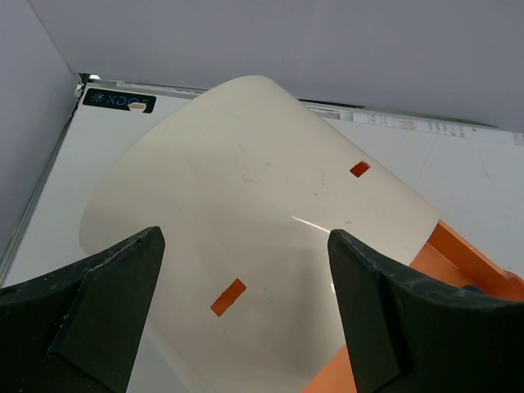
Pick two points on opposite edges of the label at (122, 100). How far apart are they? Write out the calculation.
Physical size ~ 11.2 cm
Edge pixels: (84, 96), (154, 105)
Apparent size = sqrt((154 - 84)**2 + (105 - 96)**2) = 71 px
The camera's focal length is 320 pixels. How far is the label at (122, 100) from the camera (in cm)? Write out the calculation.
Distance = focal length * physical size / apparent size = 320 * 11.2 / 71 = 50.5 cm
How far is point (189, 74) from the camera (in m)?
0.516
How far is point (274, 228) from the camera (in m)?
0.175
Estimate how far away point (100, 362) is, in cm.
9.2
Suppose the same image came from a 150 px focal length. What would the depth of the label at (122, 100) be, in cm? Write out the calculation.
Distance = focal length * physical size / apparent size = 150 * 11.2 / 71 = 23.7 cm
